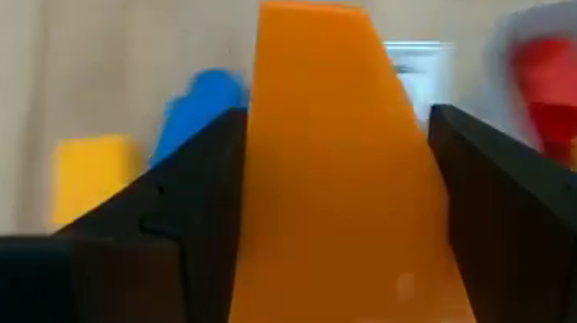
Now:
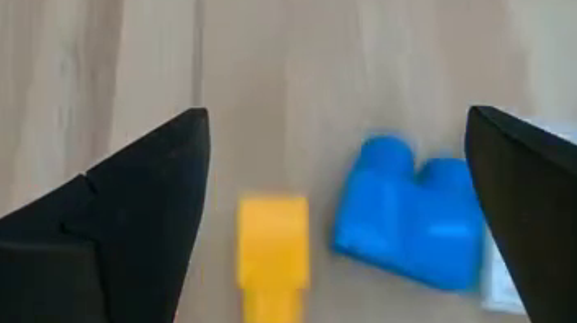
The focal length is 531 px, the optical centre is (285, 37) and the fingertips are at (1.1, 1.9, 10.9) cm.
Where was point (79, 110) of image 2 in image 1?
out of view
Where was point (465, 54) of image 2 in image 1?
out of view
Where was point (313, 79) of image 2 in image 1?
[153, 33]
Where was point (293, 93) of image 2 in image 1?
[133, 49]
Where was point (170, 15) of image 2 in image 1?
out of view
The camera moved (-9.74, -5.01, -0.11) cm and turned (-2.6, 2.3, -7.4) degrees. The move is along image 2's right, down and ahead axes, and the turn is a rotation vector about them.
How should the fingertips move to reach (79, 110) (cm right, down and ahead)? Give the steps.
Match in image 1: out of view, so can't triangulate
Depth ≈ 27.8 cm
Right of the camera = (x − centre x) × depth ÷ focal length = (79 − 285) × 27.8 ÷ 531 = -10.8 cm
Down from the camera = (y − centre y) × depth ÷ focal length = (110 − 37) × 27.8 ÷ 531 = 3.8 cm
From the fingertips = (right, down, depth) − fingertips = (-10.8, 3.8, 27.8) − (1.1, 1.9, 10.9) = (-11.9, 1.9, 16.9) cm
Between the fingers? no
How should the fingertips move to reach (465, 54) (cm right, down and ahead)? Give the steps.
Match in image 1: out of view, so can't triangulate
Depth ≈ 30.6 cm
Right of the camera = (x − centre x) × depth ÷ focal length = (465 − 285) × 30.6 ÷ 531 = 10.4 cm
Down from the camera = (y − centre y) × depth ÷ focal length = (54 − 37) × 30.6 ÷ 531 = 1.0 cm
From the fingertips = (right, down, depth) − fingertips = (10.4, 1.0, 30.6) − (1.1, 1.9, 10.9) = (9.3, -0.9, 19.7) cm
Between the fingers? no
